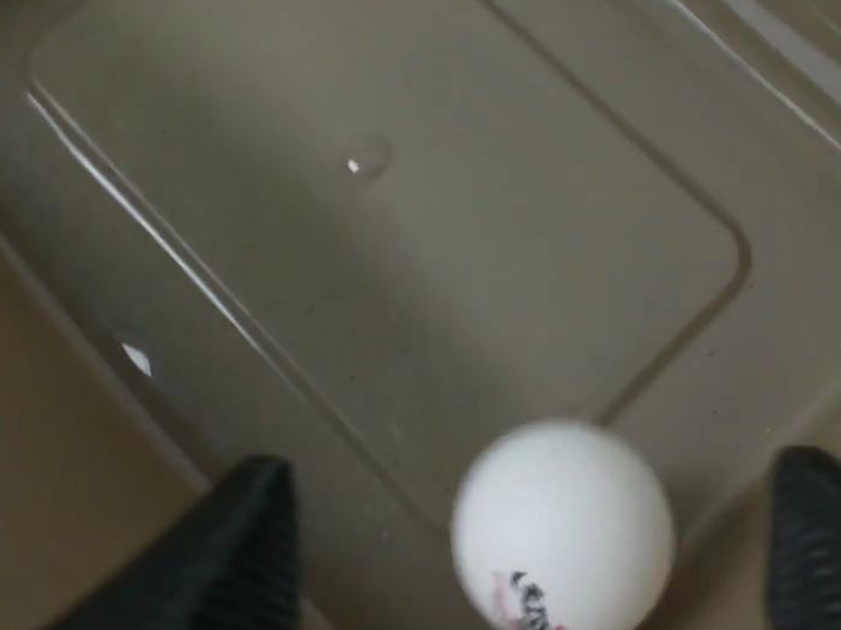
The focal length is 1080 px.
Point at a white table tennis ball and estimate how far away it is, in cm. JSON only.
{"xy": [563, 521], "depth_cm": 20.1}
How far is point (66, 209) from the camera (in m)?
0.27
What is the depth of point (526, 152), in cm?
26.4
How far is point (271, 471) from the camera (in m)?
0.11
